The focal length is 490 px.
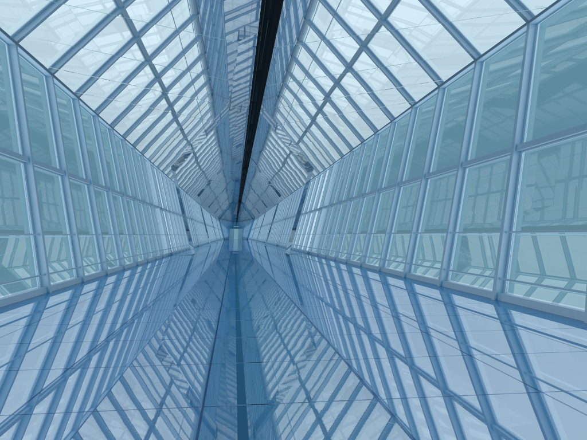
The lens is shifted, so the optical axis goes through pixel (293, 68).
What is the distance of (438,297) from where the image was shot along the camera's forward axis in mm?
7392

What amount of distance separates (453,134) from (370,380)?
33621 mm

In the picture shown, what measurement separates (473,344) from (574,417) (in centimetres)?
180

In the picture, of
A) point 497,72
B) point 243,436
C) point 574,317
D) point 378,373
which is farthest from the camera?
point 497,72

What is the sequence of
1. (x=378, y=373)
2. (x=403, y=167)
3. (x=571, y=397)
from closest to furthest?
(x=571, y=397)
(x=378, y=373)
(x=403, y=167)

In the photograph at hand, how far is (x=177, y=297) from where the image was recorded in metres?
7.46

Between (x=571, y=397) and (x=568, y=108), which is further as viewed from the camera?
(x=568, y=108)

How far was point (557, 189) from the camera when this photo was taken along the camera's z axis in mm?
37809

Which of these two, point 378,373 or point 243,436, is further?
point 378,373

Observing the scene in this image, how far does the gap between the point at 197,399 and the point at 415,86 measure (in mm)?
9717

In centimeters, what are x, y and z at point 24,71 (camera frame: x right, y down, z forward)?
(-1873, 21, 3385)

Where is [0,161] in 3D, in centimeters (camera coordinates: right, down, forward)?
(-1745, 552, 2895)

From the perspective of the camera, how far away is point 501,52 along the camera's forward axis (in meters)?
43.0

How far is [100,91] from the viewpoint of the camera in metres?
12.0

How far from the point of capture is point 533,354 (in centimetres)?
385

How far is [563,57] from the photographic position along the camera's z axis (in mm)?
44678

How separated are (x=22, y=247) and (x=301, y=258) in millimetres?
14944

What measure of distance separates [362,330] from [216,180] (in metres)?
23.2

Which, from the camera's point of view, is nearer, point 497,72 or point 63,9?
point 63,9

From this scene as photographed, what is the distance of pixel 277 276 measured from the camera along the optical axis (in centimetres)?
1119

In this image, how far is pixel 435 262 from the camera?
91.6ft

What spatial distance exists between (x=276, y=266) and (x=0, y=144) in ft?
75.7

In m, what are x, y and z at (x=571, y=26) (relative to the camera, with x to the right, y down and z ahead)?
(26.55, -4.03, 46.31)
